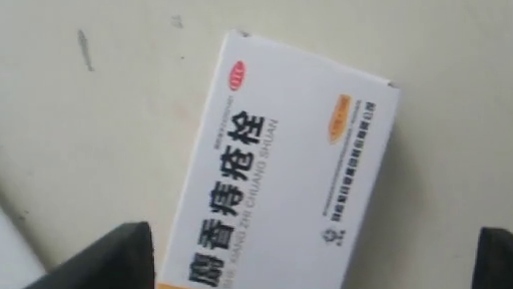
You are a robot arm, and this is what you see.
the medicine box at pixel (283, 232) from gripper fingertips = 0.04 m
